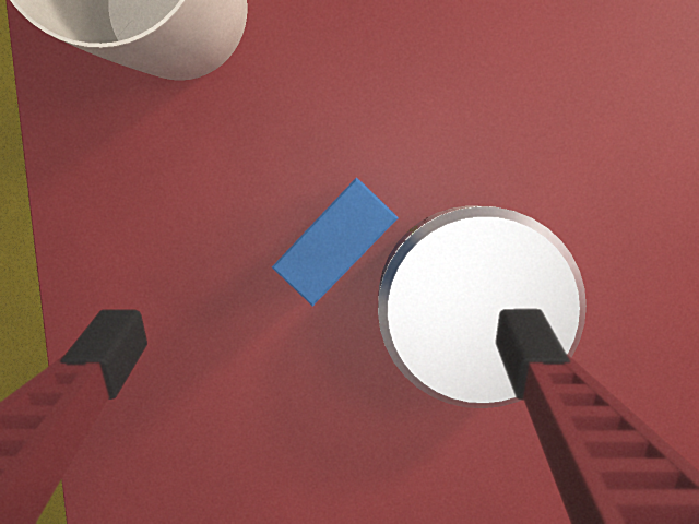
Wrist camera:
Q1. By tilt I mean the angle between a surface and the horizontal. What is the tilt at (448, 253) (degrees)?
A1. 0 deg

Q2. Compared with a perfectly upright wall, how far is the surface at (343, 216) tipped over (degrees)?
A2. 90 deg

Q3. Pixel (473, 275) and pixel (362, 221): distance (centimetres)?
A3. 5.7 cm

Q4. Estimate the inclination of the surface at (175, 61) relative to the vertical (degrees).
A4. 4 deg

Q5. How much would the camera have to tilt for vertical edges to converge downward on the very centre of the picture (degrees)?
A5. 8 deg

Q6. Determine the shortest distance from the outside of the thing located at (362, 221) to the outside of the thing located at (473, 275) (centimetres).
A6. 1.0 cm

